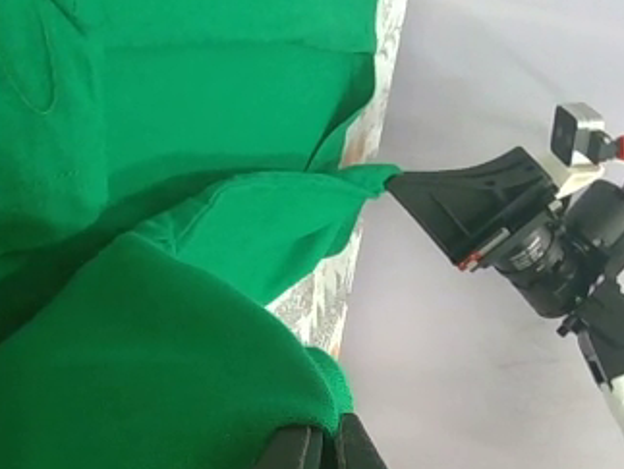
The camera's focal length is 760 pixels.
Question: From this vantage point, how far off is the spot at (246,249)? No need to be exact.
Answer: 0.44 m.

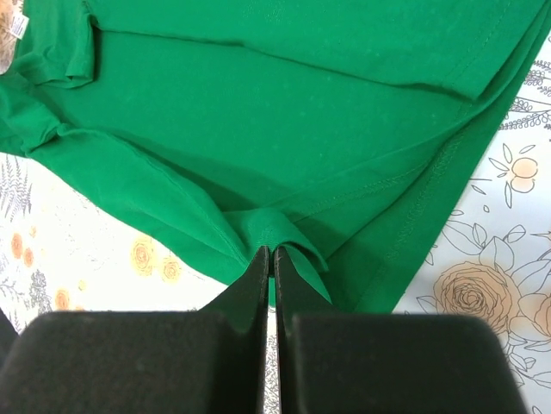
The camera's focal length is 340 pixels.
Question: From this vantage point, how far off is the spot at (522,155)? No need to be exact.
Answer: 0.17 m.

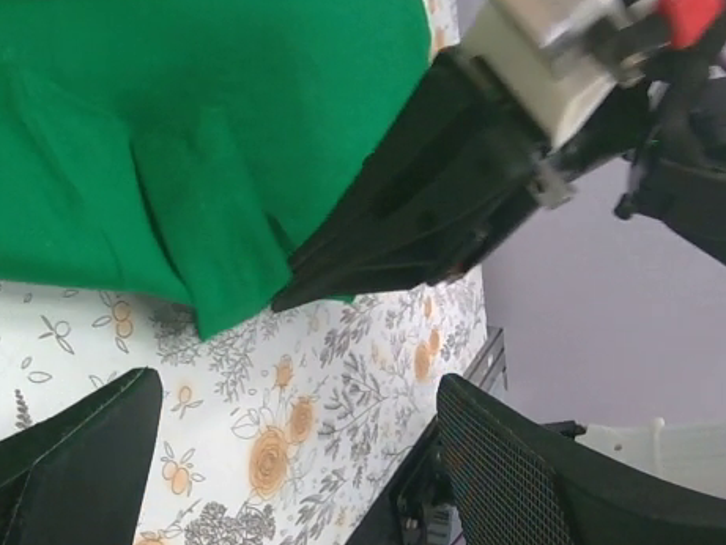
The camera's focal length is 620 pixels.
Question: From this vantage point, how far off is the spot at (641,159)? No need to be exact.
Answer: 0.30 m.

